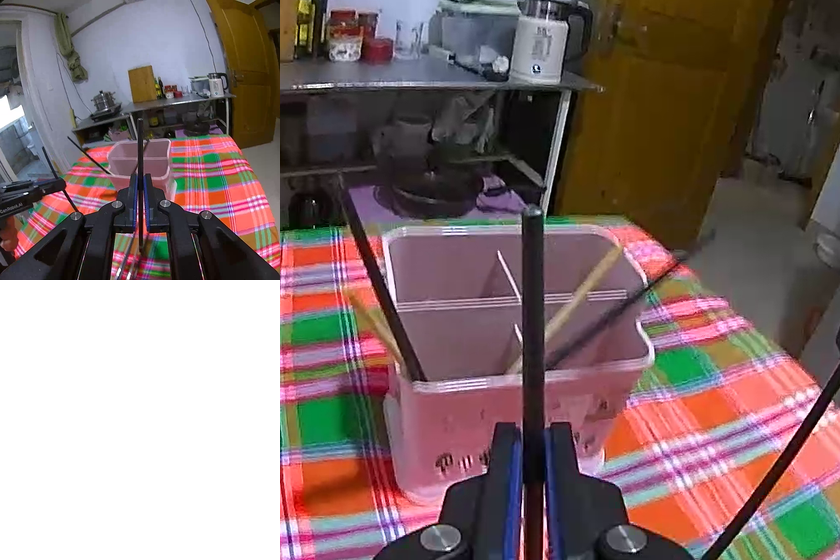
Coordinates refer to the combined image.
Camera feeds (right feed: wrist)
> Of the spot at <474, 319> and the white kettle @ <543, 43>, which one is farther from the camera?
The white kettle @ <543, 43>.
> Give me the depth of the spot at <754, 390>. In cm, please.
44.6 cm.
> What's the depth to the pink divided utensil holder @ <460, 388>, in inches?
9.6 in.
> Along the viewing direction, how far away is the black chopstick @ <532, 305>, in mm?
105 mm.
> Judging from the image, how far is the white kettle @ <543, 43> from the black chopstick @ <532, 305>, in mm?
1327 mm.
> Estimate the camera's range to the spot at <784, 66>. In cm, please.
330.0 cm.
